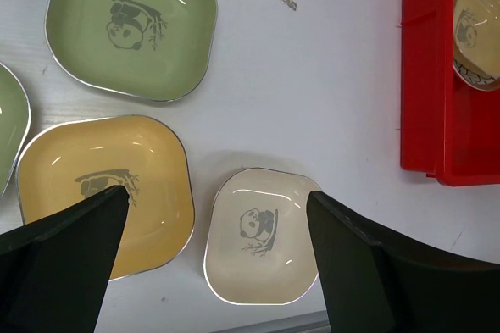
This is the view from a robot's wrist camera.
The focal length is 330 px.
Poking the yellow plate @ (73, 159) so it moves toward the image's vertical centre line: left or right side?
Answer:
left
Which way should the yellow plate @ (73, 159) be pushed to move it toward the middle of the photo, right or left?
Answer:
right
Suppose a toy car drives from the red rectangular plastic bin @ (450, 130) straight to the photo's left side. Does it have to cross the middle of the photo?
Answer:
yes
